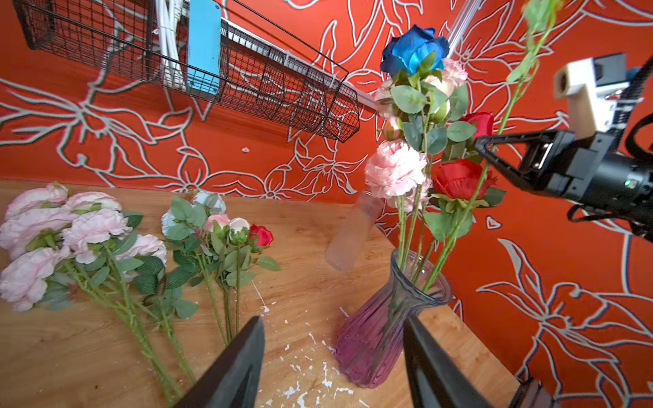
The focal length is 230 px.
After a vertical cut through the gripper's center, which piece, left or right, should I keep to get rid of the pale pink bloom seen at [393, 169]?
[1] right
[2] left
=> [2]
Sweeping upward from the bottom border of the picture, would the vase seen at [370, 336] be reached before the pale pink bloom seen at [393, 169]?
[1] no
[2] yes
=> [2]
